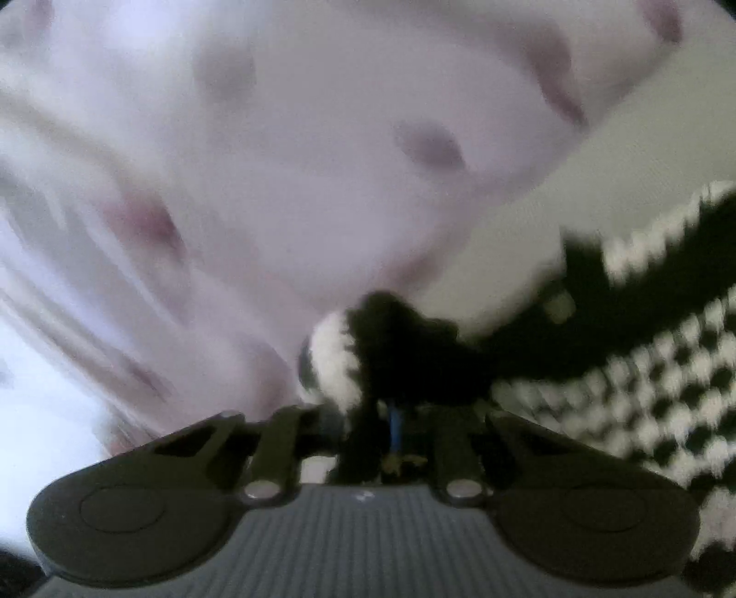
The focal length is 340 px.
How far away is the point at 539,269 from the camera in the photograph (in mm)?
253

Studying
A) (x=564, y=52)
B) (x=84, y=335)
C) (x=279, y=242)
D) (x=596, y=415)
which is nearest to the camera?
(x=596, y=415)

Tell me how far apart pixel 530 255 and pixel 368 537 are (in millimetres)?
276

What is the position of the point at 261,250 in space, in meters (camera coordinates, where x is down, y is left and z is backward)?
(-0.084, 0.146, -0.432)

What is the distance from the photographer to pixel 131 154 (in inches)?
12.91

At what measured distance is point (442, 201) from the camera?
1.193ft

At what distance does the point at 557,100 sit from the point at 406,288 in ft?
0.99

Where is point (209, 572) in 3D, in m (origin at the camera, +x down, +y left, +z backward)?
(0.040, 0.025, -0.037)

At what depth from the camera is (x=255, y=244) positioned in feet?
1.40

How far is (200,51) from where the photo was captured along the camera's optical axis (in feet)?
0.81

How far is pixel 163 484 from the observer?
52 millimetres

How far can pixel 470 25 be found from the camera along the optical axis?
7.76 inches

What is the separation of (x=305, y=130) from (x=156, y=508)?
358mm

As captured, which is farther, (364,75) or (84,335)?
(84,335)

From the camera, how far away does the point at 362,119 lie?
0.30 m

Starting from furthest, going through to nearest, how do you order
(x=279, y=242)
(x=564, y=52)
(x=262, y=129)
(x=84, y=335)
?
(x=84, y=335), (x=279, y=242), (x=262, y=129), (x=564, y=52)

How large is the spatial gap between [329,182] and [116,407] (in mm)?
1154

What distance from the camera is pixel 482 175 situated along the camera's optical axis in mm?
329

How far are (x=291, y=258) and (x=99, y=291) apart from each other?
51.2cm

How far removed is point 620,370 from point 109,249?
78.5cm

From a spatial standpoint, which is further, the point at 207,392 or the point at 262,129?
the point at 207,392

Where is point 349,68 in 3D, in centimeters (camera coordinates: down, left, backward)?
(-23.0, 2.2, -26.3)

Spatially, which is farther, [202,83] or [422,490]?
[202,83]
